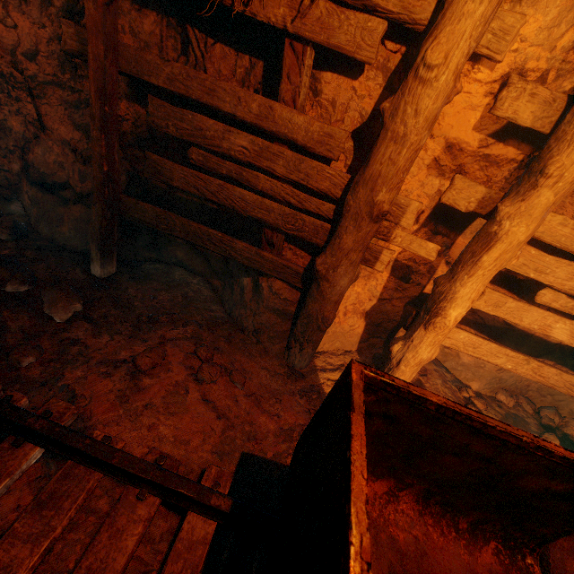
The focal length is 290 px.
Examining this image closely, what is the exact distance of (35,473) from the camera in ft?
5.97

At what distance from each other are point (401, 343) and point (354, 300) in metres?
0.76

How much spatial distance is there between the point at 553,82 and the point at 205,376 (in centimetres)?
369

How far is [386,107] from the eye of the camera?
6.93ft

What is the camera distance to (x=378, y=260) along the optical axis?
287 cm

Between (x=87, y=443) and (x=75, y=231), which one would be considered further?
(x=75, y=231)

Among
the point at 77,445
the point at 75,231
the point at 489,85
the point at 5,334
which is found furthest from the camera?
the point at 75,231

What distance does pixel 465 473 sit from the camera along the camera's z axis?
1411mm

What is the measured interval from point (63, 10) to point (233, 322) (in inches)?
140

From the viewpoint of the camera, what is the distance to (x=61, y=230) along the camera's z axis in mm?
3768

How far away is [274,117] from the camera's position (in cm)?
246

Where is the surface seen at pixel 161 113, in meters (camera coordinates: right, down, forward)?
(-1.16, -1.60, 2.65)

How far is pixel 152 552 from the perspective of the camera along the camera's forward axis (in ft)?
5.51

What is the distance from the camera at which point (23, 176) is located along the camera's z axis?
384 centimetres

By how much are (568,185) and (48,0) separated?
4.77m

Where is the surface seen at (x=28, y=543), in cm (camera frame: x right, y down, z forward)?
(-134, 133, 148)

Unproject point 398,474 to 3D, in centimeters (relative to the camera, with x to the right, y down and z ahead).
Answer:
(59, 100, 152)

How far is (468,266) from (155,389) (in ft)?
9.35

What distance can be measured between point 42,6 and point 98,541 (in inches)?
177

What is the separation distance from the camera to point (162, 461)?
1920mm

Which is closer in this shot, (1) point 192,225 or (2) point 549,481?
(2) point 549,481

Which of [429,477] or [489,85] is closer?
[429,477]

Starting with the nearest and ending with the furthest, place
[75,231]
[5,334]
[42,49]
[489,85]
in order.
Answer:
[489,85]
[5,334]
[42,49]
[75,231]
